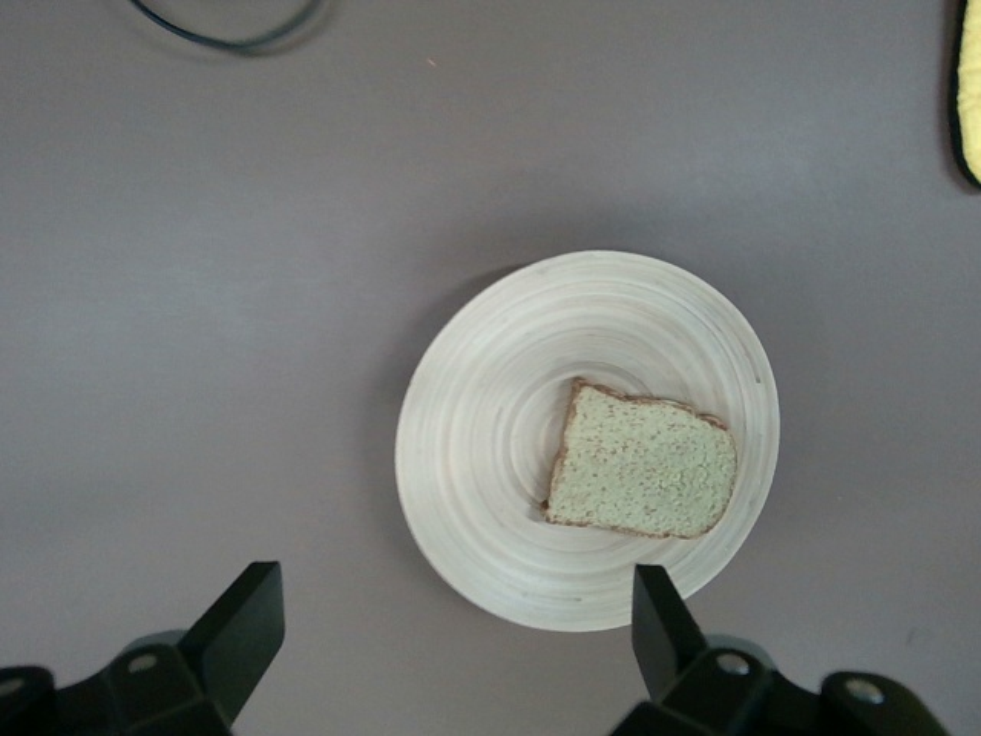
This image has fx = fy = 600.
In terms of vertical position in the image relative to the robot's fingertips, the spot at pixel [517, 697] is further down.
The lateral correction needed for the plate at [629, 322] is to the right.
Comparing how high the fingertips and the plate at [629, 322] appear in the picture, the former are lower.
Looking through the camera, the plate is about 45.6 cm away.
